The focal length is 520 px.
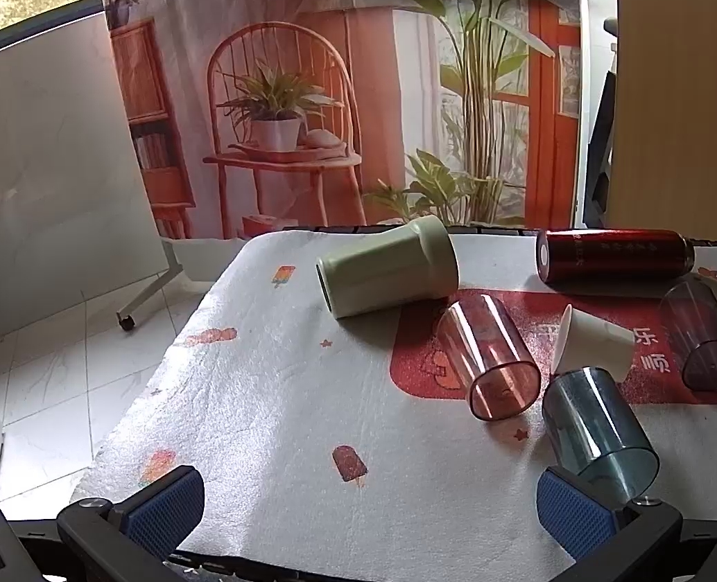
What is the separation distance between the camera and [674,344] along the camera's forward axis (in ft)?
1.40

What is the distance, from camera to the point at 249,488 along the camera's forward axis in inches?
14.72

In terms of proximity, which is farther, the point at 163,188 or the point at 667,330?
the point at 163,188

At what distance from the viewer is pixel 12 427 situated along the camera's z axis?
1.20 meters

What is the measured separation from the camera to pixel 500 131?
1.03 m

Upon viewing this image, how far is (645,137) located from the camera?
0.86 metres

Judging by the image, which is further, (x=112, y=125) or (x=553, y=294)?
(x=112, y=125)

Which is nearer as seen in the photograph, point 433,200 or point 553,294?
point 553,294

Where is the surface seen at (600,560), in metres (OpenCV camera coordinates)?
(0.040, 0.043, 0.069)

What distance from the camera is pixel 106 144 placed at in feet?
5.09

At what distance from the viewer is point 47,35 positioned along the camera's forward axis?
51.08 inches

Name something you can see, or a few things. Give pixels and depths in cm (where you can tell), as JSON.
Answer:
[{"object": "purple-tinted cup", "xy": [698, 333], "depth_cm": 39.4}, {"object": "pale green cup", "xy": [390, 271], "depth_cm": 52.5}, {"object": "printed backdrop", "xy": [342, 53], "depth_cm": 107.6}, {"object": "red flask", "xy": [611, 257], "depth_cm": 54.2}, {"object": "clear pink cup", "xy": [487, 361]}, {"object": "white cup", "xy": [587, 344], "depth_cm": 40.9}]

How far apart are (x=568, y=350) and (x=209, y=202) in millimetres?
1240

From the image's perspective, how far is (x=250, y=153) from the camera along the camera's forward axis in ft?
4.30

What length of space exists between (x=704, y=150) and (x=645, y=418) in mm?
628

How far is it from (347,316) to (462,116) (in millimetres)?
673

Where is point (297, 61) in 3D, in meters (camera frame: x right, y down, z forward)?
(-0.143, -0.539, 1.124)

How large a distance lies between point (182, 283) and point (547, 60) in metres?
1.33
